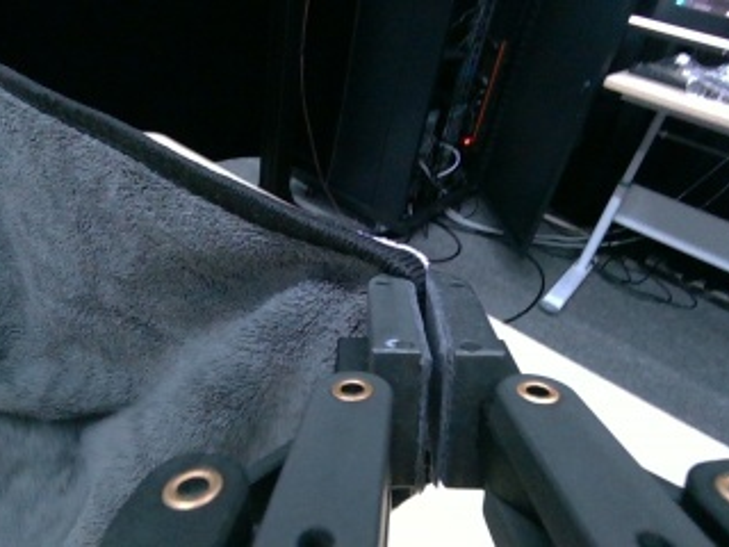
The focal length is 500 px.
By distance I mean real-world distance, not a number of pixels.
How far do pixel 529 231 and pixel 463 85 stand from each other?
644 mm

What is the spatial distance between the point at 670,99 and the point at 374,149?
913mm

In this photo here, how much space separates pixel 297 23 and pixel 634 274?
68.08 inches

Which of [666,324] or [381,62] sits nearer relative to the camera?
[381,62]

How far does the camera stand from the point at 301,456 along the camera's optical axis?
5.6 centimetres

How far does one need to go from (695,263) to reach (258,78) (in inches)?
78.57

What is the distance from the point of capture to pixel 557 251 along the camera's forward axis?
7.253ft

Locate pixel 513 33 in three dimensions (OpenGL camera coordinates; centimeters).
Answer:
(59.0, 95.0, -194.3)

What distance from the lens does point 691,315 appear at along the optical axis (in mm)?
1986

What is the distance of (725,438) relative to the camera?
144.9 centimetres

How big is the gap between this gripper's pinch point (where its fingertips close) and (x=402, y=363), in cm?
3.9

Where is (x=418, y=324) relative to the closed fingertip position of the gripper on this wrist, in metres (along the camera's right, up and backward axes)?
(0.000, -0.002, 0.029)

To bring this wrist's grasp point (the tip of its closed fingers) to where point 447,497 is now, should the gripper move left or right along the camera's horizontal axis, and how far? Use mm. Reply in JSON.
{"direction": "right", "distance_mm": 44}

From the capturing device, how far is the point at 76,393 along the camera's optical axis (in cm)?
26.5

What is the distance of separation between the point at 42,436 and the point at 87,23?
51.13 inches

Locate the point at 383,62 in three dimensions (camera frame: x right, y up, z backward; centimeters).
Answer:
(6.4, 68.8, -161.0)

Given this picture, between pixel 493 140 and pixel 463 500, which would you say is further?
pixel 493 140

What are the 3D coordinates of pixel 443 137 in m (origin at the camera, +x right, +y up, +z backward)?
(0.313, 0.537, -1.960)

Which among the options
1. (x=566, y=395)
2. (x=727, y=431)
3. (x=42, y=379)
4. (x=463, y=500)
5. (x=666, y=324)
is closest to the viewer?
(x=566, y=395)

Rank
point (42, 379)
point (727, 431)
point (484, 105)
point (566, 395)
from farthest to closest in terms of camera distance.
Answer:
point (484, 105) → point (727, 431) → point (42, 379) → point (566, 395)

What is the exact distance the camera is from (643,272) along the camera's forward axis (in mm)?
2200

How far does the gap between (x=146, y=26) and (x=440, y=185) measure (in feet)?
4.004

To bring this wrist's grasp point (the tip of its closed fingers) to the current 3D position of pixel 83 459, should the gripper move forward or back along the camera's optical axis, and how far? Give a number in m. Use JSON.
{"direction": "forward", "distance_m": 0.158}

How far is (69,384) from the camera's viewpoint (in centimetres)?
26.6

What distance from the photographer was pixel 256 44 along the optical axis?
169.1 cm

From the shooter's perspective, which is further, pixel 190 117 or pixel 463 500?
pixel 190 117

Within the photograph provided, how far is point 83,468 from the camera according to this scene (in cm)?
26.7
